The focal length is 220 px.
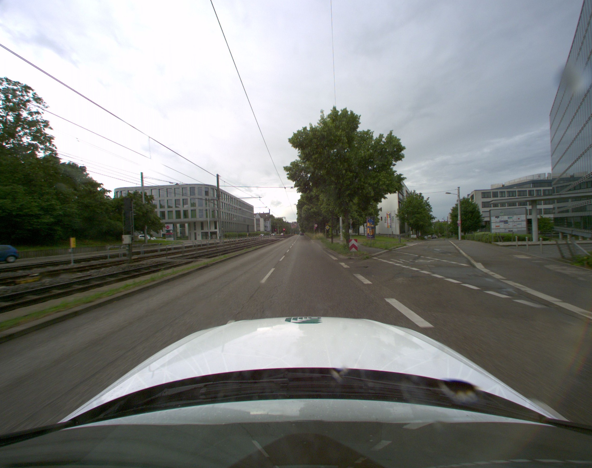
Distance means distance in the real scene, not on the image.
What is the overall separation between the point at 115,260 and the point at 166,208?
209ft

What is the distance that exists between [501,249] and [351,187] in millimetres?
11473

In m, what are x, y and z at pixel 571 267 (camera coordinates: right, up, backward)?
(9.69, -1.23, -7.92)

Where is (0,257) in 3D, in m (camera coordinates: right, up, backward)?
(-22.08, -1.78, -16.34)

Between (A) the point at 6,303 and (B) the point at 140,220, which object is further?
(B) the point at 140,220

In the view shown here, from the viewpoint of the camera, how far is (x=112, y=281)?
8187 millimetres

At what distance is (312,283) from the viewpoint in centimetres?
662

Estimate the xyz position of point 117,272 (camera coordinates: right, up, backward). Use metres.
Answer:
(-8.42, -1.82, -10.23)

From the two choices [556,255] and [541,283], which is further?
[556,255]

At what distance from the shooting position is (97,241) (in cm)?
2889

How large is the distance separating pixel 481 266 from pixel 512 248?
10067mm

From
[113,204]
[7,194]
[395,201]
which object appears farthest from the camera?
[395,201]

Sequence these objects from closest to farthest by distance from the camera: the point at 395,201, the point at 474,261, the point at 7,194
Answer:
1. the point at 474,261
2. the point at 7,194
3. the point at 395,201

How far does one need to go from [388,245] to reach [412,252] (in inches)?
218

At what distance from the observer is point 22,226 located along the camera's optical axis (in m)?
21.2

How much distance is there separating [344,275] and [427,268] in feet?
12.6

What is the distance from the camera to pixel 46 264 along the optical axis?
1452 centimetres

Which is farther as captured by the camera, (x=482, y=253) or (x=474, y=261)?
(x=482, y=253)

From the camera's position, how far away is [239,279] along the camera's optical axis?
7.39 m

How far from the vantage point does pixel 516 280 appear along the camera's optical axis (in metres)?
6.89

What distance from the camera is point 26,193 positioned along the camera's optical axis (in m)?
25.5

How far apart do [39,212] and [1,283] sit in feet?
68.1

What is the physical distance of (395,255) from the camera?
14.5 metres
